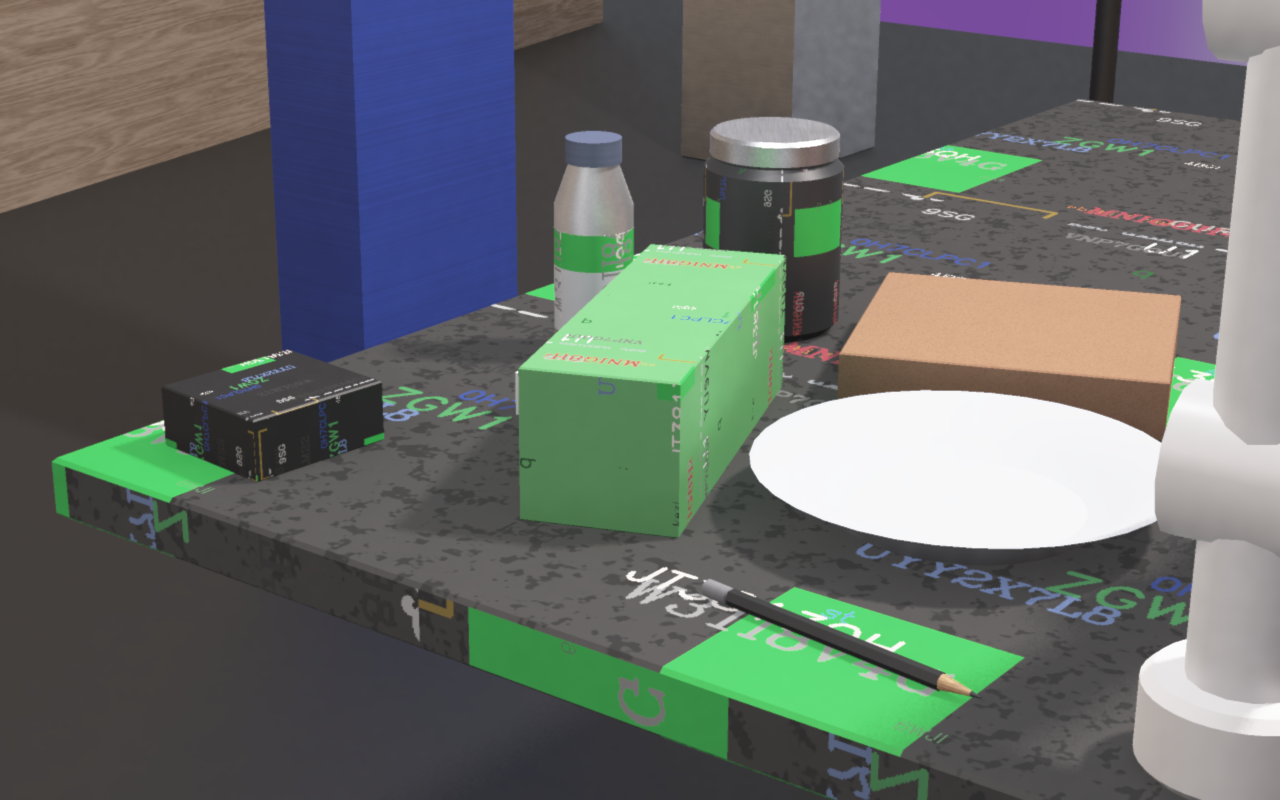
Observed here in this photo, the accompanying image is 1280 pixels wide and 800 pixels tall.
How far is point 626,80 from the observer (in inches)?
205.12

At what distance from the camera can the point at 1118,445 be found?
3.209 ft

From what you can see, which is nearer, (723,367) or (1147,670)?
(1147,670)

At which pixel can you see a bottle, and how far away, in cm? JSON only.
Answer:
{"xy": [590, 222], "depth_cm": 111.8}

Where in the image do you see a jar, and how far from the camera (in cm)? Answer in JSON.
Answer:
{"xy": [781, 208], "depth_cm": 114.8}

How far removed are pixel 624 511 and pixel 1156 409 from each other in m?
0.283

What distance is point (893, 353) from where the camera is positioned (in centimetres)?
106.6

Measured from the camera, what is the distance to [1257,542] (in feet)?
2.251

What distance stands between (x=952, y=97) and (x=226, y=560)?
426.7 centimetres

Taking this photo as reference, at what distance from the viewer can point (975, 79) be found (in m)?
5.249

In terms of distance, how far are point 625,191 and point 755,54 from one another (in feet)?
10.454

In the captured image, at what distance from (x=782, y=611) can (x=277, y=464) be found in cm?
27.4

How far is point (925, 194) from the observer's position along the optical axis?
1.502 m

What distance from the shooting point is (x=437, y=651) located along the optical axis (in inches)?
34.58

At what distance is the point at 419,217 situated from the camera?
2.493 m

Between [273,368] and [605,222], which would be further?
[605,222]

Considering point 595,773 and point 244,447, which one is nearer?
point 244,447

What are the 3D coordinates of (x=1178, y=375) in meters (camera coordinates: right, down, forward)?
(0.286, -0.013, 1.132)

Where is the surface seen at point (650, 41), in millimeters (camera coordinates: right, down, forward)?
(28, -964, 5723)
